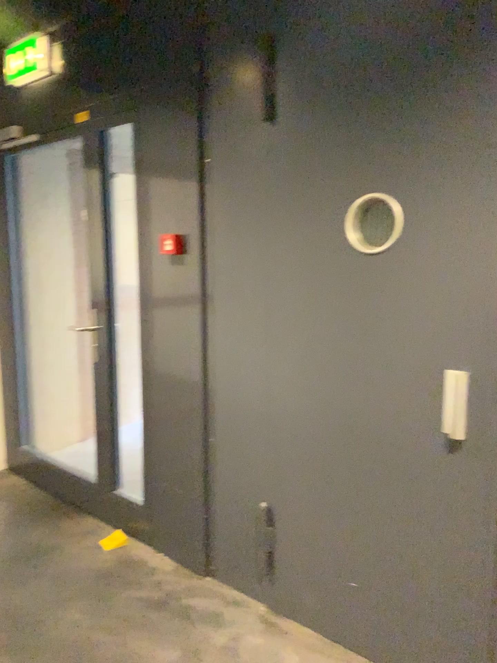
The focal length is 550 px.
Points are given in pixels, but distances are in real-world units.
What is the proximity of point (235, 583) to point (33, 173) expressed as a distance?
2.90m

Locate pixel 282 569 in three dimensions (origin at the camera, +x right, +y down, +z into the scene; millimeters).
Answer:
(131, 965, 2217)

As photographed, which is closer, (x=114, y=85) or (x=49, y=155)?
(x=114, y=85)

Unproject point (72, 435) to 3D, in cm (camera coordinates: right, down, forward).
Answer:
(-127, 76, 397)

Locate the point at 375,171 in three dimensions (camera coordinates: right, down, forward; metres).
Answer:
(0.41, -0.51, 1.78)

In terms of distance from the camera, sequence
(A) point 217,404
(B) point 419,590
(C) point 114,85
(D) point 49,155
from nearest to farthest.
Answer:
(B) point 419,590 < (A) point 217,404 < (C) point 114,85 < (D) point 49,155

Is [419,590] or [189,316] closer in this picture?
[419,590]

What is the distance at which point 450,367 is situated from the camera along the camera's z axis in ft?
5.52

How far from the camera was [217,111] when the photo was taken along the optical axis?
2.20 meters

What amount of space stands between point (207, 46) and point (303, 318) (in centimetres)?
116

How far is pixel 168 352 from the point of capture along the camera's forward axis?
248 centimetres

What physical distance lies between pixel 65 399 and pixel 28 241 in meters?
1.13

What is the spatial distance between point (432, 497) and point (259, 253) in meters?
1.06

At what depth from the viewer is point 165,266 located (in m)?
2.43

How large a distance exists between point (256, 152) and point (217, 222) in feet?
1.07

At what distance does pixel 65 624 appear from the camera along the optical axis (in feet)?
7.17

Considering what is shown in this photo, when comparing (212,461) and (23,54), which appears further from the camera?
(23,54)

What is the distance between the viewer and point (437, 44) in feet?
5.31

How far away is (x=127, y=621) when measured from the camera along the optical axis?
219 centimetres

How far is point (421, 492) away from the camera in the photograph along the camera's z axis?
5.87ft

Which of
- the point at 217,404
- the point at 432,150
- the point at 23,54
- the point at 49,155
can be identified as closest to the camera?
the point at 432,150

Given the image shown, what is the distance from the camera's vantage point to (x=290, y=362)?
2.09m

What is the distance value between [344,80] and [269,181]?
17.1 inches
